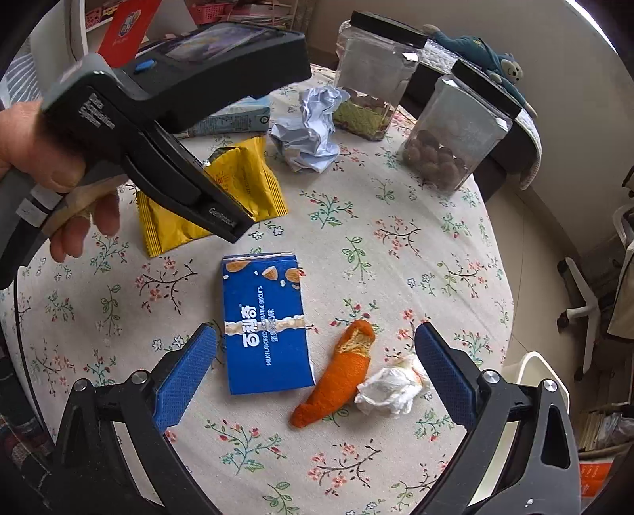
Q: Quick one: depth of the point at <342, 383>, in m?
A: 0.143
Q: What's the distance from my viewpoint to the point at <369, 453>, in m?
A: 0.138
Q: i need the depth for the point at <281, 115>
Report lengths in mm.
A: 281
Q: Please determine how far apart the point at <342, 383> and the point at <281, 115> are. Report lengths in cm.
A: 30.9
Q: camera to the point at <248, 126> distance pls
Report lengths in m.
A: 0.245
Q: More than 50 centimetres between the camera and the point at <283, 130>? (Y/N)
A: N.
